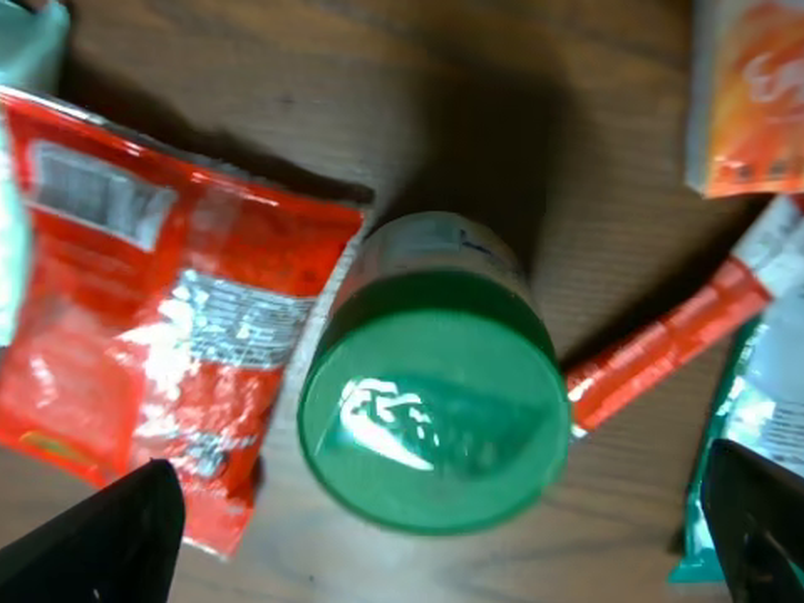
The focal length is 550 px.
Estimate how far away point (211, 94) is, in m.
0.178
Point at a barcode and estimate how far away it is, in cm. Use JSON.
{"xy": [89, 191], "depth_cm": 16.5}
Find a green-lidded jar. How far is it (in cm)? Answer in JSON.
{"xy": [436, 411], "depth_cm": 11.8}
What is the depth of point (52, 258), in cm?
16.9
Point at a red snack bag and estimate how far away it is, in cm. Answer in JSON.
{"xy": [186, 257], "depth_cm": 16.7}
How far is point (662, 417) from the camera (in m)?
0.225
